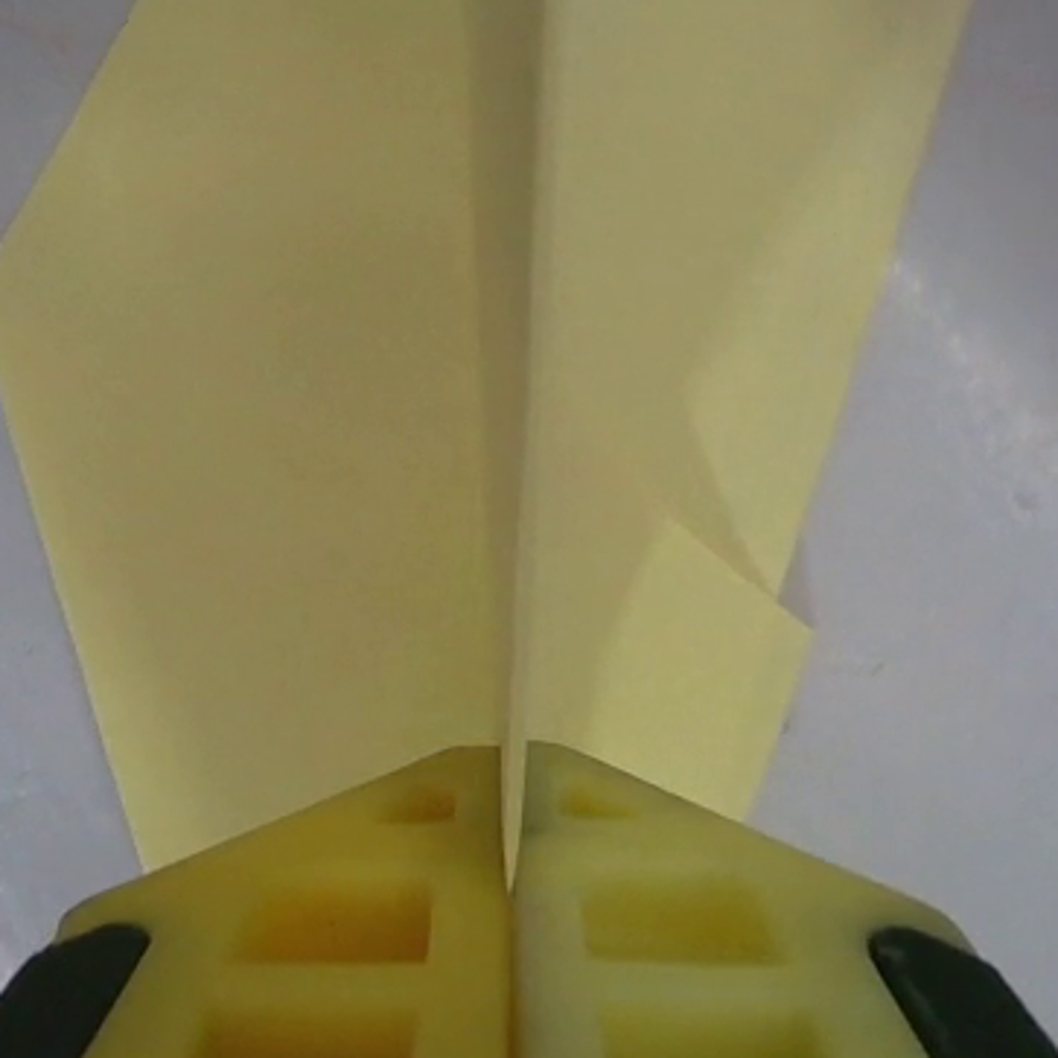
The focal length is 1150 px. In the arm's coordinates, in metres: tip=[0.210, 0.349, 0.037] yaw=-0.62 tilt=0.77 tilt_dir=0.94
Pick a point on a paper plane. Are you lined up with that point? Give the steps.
Paper plane: at (441, 281)
Where the gripper would land if lowered vertically: (505, 795)
Gap right in the picture ≈ -0.008 m
Gap up in the picture ≈ 0.057 m
Picture right, in the arm's axes = (cos(yaw), sin(yaw)) = (cos(-0.62), sin(-0.62)) = (0.814, -0.581)
Picture up, in the arm's axes = (-sin(yaw), cos(yaw)) = (0.581, 0.814)
Move = gap right × picture right + gap up × picture up = -0.008 × (0.814, -0.581) + 0.057 × (0.581, 0.814) = (0.027, 0.051) m
New position = tip + move = (0.210, 0.349) + (0.027, 0.051) = (0.237, 0.400) m
Length of the move = √(0.027² + 0.051²) = 0.058 m
Lined up (within 0.02 m)? 0.058 ≥ 0.02, so no
